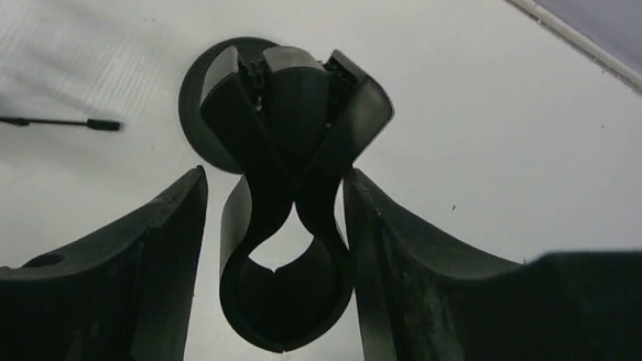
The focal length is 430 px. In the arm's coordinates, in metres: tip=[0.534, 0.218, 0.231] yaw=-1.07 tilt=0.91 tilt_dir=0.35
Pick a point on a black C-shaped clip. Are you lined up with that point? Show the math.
Black C-shaped clip: pixel (293, 117)
Going straight down, the gripper lands at: (275, 177)
Error right in the image: about 0.003 m
Error up in the image: about 0.020 m
Image right, in the arm's axes = (cos(yaw), sin(yaw)) = (cos(-1.07), sin(-1.07)) = (0.480, -0.877)
Image up, in the arm's axes = (-sin(yaw), cos(yaw)) = (0.877, 0.480)
Move = error right * image right + error up * image up = 0.003 * (0.480, -0.877) + 0.020 * (0.877, 0.480) = (0.019, 0.007) m
New position = tip + move = (0.534, 0.218) + (0.019, 0.007) = (0.553, 0.225) m
Distance to move = sqrt(0.019^2 + 0.007^2) = 0.02025 m
Lined up (within 0.02 m)? 0.02025 >= 0.02, so no
